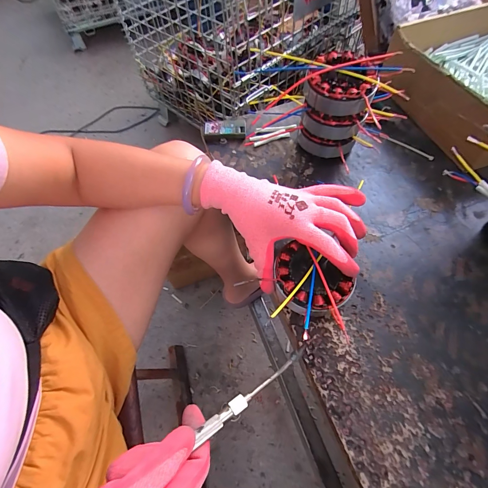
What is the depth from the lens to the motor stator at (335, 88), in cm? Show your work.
Edges: (303, 87), (374, 87)
Real size parallel to the image plane: about 9.1 cm
Size in pixels = 374 - 303 = 71 px
Focal length: about 280 px
Depth = focal length * real size / size in pixels = 280 * 9.1 / 71 = 35.9 cm
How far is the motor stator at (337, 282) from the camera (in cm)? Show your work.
Edges: (276, 256), (345, 303)
Real size parallel to the image plane: about 9.4 cm
Size in pixels = sqrt((345 - 276)^2 + (303 - 256)^2) = 83 px
Depth = focal length * real size / size in pixels = 280 * 9.4 / 83 = 31.7 cm
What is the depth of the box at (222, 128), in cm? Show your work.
Edges: (203, 130), (245, 129)
Real size parallel to the image plane: about 6.9 cm
Size in pixels = sqrt((245 - 203)^2 + (130 - 129)^2) = 42 px
Depth = focal length * real size / size in pixels = 280 * 6.9 / 42 = 46.0 cm
